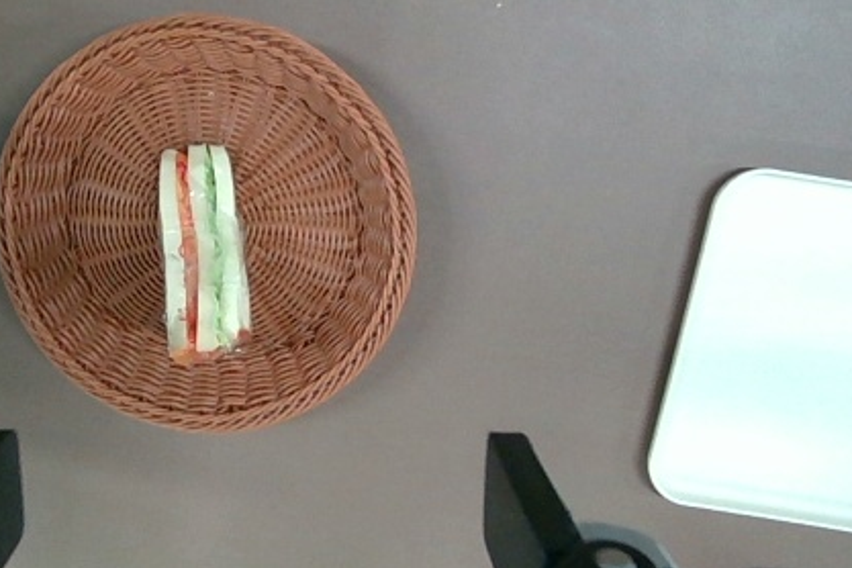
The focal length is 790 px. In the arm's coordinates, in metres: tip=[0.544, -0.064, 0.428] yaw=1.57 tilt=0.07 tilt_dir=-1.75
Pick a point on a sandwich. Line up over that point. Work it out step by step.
Sandwich: pixel (205, 280)
Going straight down, the gripper lands at: (338, 176)
Gap right in the picture ≈ -0.081 m
Gap up in the picture ≈ -0.055 m
Picture right, in the arm's axes = (cos(yaw), sin(yaw)) = (cos(1.57), sin(1.57)) = (0.001, 1.000)
Picture up, in the arm's axes = (-sin(yaw), cos(yaw)) = (-1.000, 0.001)
Move = gap right × picture right + gap up × picture up = -0.081 × (0.001, 1.000) + (-0.055) × (-1.000, 0.001) = (0.055, -0.081) m
Goal = tip + move = (0.544, -0.064) + (0.055, -0.081) = (0.599, -0.145) m
Distance to move = √(0.055² + (-0.081)²) = 0.098 m
Lined up before the move (within 0.02 m)? 0.098 ≥ 0.02, so no
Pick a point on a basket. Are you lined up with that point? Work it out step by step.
Basket: pixel (323, 191)
Going straight down, the gripper lands at: (338, 176)
Gap right in the picture ≈ -0.010 m
Gap up in the picture ≈ -0.011 m
Picture right, in the arm's axes = (cos(yaw), sin(yaw)) = (cos(1.57), sin(1.57)) = (0.001, 1.000)
Picture up, in the arm's axes = (-sin(yaw), cos(yaw)) = (-1.000, 0.001)
Move = gap right × picture right + gap up × picture up = -0.010 × (0.001, 1.000) + (-0.011) × (-1.000, 0.001) = (0.011, -0.010) m
Goal = tip + move = (0.544, -0.064) + (0.011, -0.010) = (0.555, -0.074) m
Distance to move = √(0.011² + (-0.010)²) = 0.015 m
Lined up (within 0.02 m)? 0.015 < 0.02, so yes
